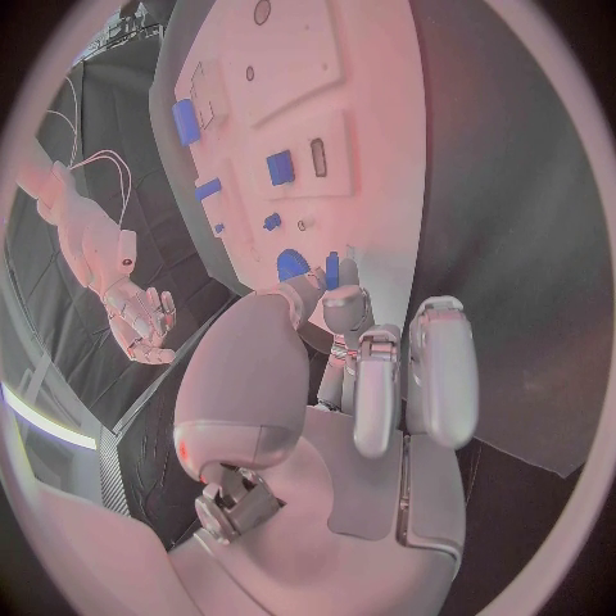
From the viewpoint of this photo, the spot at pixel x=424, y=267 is 0.12 m away.
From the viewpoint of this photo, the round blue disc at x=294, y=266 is 0.19 m away.
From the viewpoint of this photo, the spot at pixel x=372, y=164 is 0.10 m away.
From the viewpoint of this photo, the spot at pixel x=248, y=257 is 0.30 m away.
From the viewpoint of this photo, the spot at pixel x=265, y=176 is 0.16 m away.
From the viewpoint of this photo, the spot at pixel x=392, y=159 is 0.09 m away.
